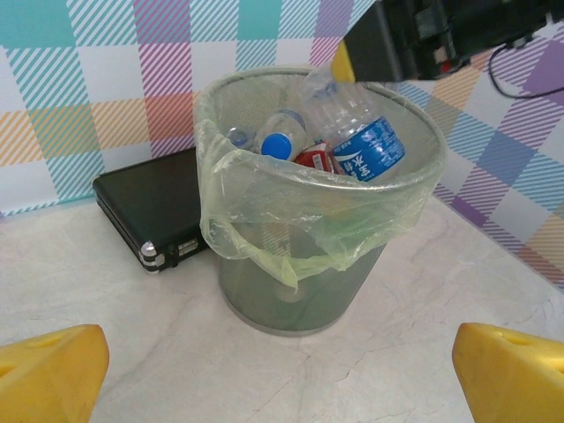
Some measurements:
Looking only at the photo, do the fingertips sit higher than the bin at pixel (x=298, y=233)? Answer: No.
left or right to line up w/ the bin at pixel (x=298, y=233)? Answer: Right.
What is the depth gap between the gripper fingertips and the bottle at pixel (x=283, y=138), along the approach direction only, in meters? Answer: Approximately 0.287 m.
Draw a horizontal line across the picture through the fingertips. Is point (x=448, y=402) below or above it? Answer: Below.
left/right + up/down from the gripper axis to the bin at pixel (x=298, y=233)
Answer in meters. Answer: Right 0.019 m, then down 0.080 m.
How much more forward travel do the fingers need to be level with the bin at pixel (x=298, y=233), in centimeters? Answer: Approximately 20.0 cm.
